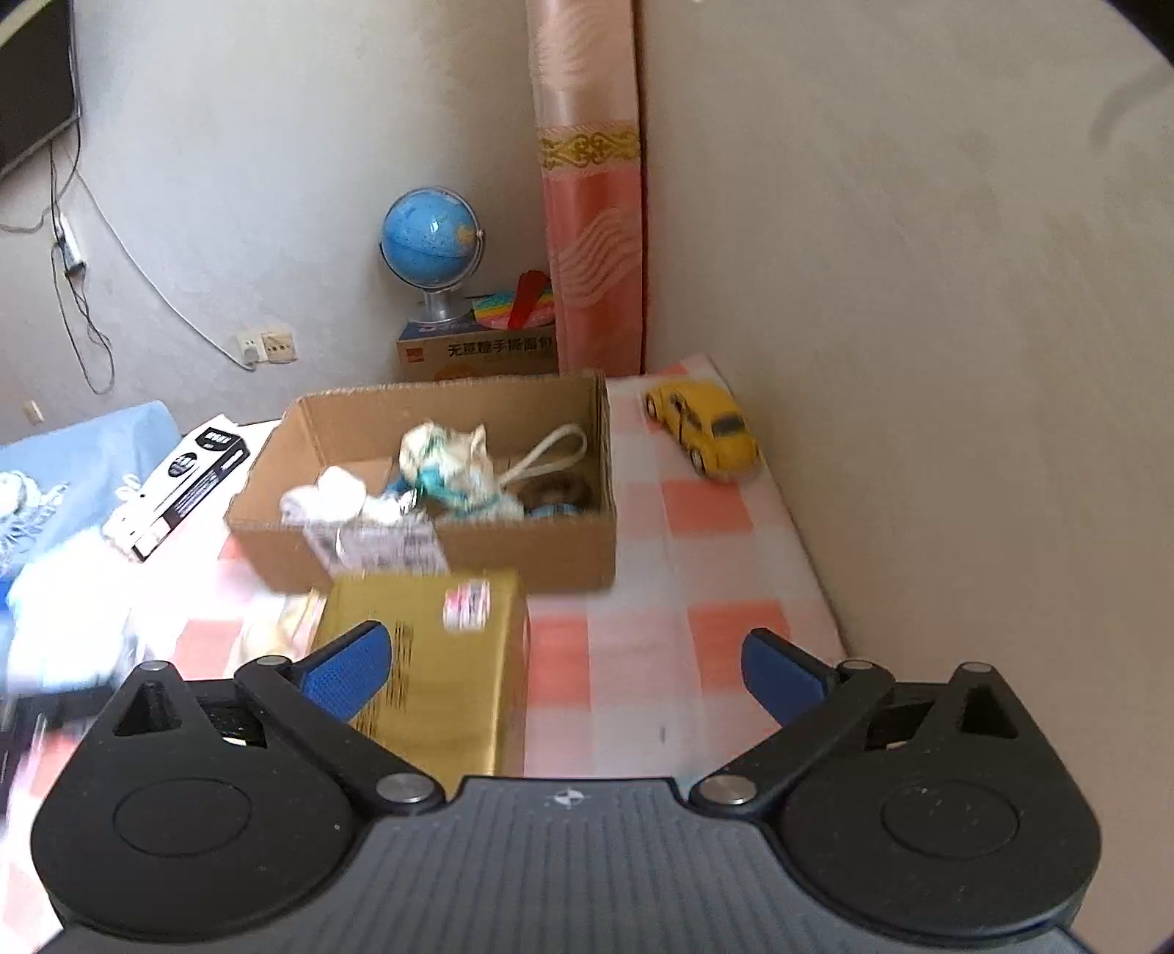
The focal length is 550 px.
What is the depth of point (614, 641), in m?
0.287
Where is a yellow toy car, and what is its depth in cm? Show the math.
Position in the image: (698, 412)
Endpoints: (681, 446), (733, 400)
Size in pixels = sqrt((733 - 681)^2 + (446 - 400)^2) = 69 px
Physical size: about 5.2 cm
Distance from the camera = focal length * physical size / size in pixels = 550 * 5.2 / 69 = 41.4 cm
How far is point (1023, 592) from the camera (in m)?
0.138
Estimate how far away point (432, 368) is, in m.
1.067
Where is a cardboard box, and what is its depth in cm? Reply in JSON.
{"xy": [356, 428], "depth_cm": 38.6}
